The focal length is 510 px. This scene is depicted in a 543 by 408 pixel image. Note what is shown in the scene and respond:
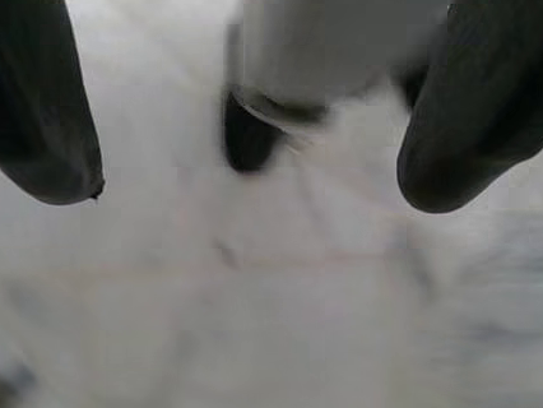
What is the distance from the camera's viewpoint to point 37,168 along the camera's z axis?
82 mm

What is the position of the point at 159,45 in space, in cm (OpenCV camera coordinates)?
(-14.1, -20.0, 64.8)

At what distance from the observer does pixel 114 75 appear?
63.7 centimetres

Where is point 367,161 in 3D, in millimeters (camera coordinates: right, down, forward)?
(120, -53, 653)

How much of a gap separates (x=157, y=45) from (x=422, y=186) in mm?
603

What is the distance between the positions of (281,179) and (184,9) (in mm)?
248

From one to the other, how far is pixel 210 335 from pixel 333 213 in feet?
0.737

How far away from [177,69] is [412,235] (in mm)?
366

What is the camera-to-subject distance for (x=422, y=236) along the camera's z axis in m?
0.665

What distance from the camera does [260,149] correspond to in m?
0.633

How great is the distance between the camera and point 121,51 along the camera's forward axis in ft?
2.098

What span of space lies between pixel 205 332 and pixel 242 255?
112 millimetres

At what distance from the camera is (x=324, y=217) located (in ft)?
2.119

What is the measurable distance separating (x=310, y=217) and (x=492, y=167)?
21.95 inches

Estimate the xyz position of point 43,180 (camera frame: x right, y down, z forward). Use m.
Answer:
(-0.039, -0.004, 0.086)

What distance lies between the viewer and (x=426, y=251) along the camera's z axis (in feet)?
2.188

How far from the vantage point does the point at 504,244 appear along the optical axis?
0.696m

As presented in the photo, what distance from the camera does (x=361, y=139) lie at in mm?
652
